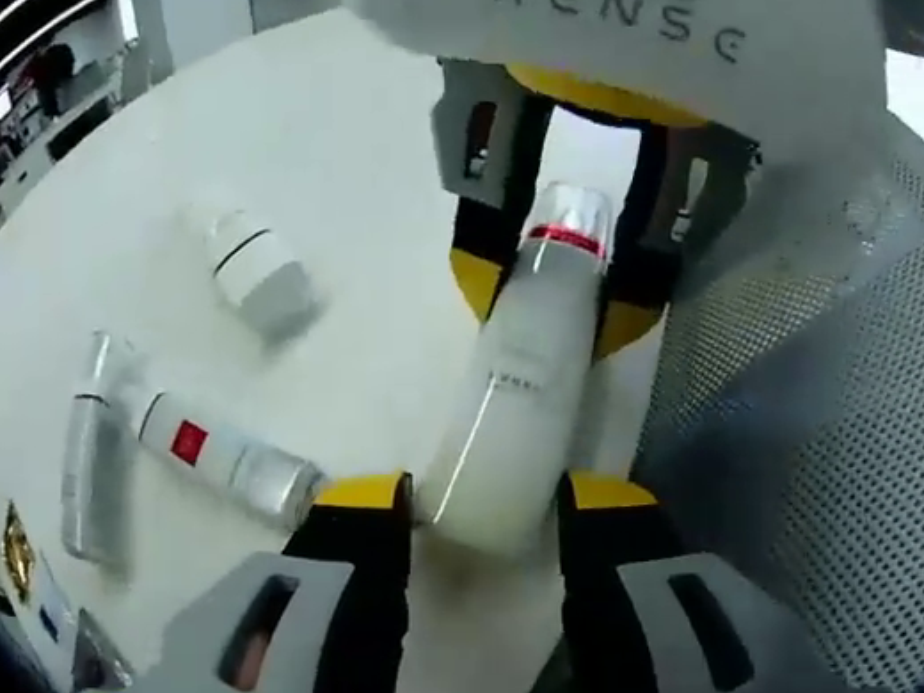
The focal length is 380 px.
| object width the cream bottle | 3.8 centimeters |
| the white table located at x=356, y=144 depth | 27.4 centimeters |
| farther from camera (the small white jar vs the red label) | The small white jar |
| the cream bottle depth value | 11.1 centimeters |
